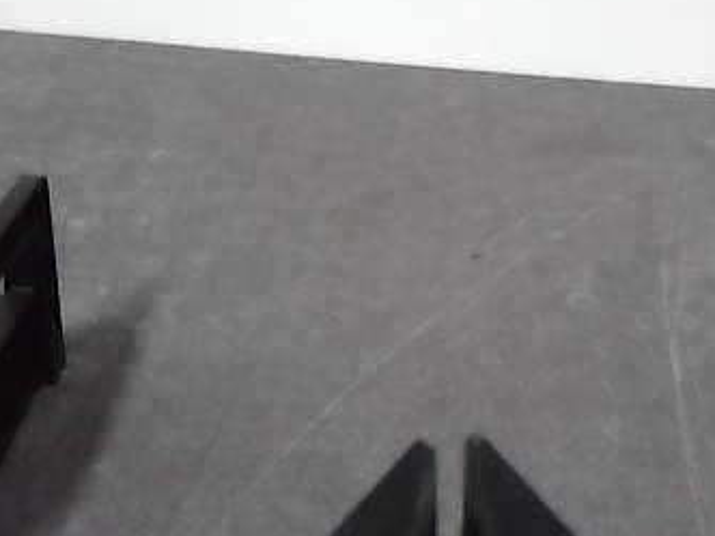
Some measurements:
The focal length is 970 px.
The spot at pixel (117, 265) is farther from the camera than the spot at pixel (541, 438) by 9.0 cm.
